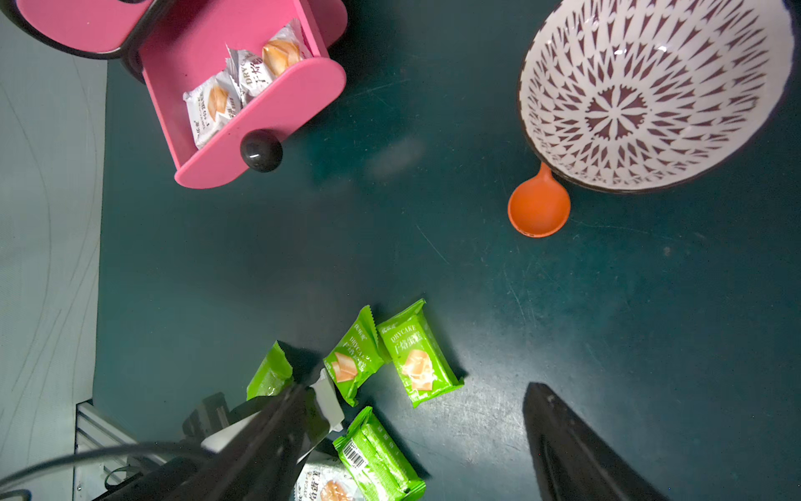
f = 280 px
Question: The gripper's maximum opening is 3 cm. Is the orange scoop at pixel (539, 208) too wide to go between the fingers?
Answer: yes

Question: To land on the patterned bowl at pixel (650, 87), should the orange scoop at pixel (539, 208) move up or down on screen?
Answer: up

